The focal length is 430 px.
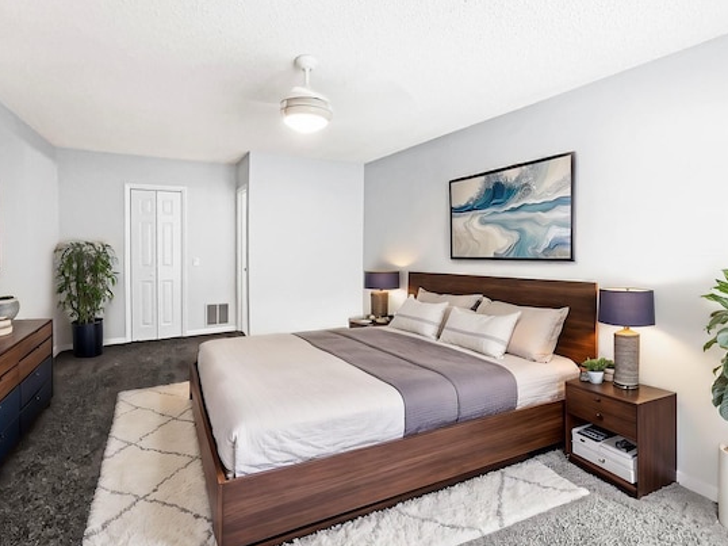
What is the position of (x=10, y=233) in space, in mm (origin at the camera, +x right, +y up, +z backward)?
(-3095, 346, -3673)

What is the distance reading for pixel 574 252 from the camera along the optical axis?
10.5ft

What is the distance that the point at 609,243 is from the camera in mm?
2958

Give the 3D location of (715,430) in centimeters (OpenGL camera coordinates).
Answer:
(192, -86, -244)

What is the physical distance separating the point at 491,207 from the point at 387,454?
2.42 metres

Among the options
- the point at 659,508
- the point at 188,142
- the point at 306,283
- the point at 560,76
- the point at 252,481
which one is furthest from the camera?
the point at 306,283

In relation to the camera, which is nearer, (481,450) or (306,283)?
(481,450)

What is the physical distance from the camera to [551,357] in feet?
10.1

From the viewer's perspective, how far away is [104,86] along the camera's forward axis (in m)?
3.02

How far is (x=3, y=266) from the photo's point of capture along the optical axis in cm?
351

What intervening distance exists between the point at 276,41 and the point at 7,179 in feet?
9.46

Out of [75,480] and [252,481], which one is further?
[75,480]

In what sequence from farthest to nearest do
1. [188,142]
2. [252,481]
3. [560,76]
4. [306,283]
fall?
[306,283], [188,142], [560,76], [252,481]

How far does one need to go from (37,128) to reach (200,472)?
12.7ft

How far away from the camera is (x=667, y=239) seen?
2.62 meters

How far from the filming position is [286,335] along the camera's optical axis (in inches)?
146

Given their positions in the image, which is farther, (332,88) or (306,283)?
(306,283)

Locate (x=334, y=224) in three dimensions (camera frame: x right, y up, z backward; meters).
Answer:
(-0.40, 0.66, -5.77)

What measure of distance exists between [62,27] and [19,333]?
206 centimetres

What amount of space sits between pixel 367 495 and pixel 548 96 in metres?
3.02

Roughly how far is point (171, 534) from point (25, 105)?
11.6 feet

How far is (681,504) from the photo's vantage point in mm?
2372

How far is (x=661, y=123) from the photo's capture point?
8.65 ft
